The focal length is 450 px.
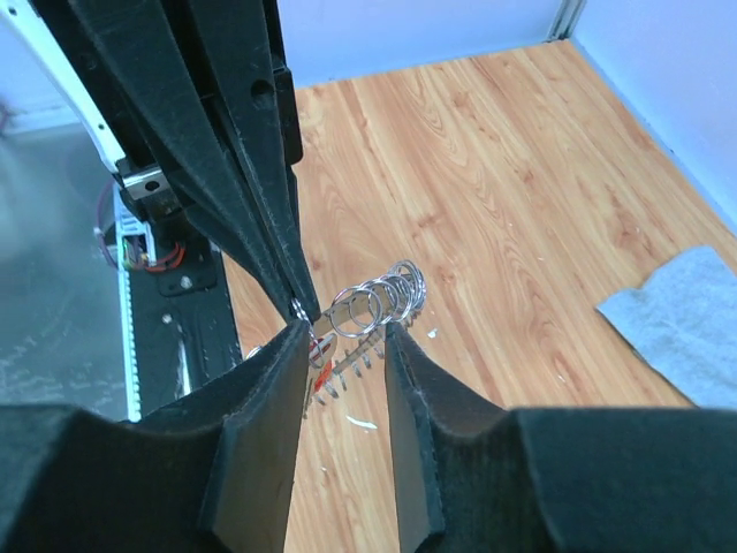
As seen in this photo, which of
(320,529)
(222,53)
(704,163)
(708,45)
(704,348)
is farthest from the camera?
(704,163)

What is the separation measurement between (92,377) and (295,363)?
492mm

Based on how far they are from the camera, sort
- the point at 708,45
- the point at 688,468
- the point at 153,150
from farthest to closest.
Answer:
the point at 708,45 → the point at 153,150 → the point at 688,468

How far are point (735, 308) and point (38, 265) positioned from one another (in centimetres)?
89.3

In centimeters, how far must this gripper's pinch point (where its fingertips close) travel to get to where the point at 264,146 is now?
6.8

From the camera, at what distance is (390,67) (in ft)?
2.80

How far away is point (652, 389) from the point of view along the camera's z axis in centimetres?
52.5

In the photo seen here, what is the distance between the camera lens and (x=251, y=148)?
148 millimetres

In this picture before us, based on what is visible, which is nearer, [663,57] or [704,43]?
[704,43]

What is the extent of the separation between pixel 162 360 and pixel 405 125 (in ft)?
1.64

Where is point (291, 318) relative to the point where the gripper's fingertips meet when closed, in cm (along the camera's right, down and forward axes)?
(-2.1, -0.3, 1.7)

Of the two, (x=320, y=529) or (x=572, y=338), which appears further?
(x=572, y=338)

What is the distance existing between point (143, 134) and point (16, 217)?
0.60 m

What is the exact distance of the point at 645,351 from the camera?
1.756 ft

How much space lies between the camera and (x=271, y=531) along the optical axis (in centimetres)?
9.2

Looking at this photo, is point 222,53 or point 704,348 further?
point 704,348

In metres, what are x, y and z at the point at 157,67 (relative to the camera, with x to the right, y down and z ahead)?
(-0.061, -0.060, 0.129)

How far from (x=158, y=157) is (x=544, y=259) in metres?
0.55

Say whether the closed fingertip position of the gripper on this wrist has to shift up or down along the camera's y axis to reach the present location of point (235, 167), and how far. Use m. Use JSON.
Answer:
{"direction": "up", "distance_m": 0.055}

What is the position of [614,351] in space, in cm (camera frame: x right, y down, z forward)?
(30.7, 9.6, 54.7)

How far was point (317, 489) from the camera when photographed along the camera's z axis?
46.1 cm

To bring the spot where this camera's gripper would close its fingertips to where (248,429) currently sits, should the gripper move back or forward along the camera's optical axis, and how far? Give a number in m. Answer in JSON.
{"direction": "back", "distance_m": 0.077}

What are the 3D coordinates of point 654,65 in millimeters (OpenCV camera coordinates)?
(476, -342, 728)

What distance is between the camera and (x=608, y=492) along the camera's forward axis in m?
0.03

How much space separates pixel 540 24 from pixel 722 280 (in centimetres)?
59.5

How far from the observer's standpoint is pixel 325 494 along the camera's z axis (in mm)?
459

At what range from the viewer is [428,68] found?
0.80m
